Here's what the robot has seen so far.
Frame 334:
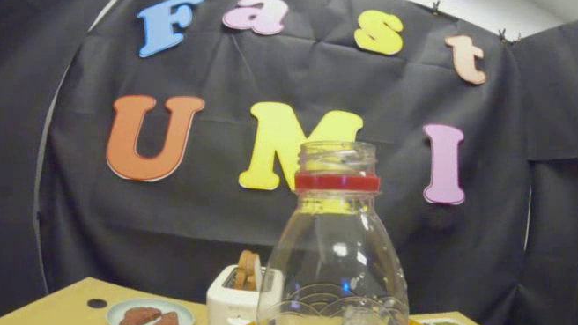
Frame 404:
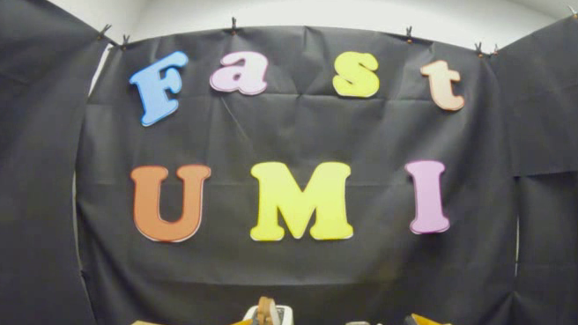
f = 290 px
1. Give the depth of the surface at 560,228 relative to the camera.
676mm
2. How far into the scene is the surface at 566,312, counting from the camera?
522mm
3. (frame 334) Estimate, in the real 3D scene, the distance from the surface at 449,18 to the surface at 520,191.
937mm
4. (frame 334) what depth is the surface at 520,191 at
840mm
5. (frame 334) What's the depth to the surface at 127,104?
821mm
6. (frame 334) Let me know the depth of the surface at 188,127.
810mm
